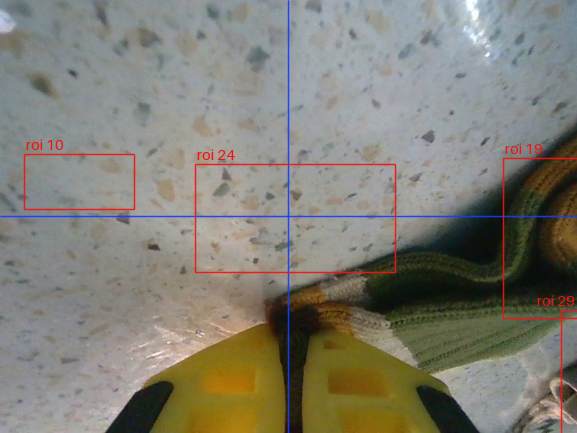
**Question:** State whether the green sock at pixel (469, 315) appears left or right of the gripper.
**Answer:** right

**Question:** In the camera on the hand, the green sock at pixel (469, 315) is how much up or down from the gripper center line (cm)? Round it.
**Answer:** up: 1 centimeter

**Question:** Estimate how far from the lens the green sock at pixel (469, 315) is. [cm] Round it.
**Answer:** 9 centimeters

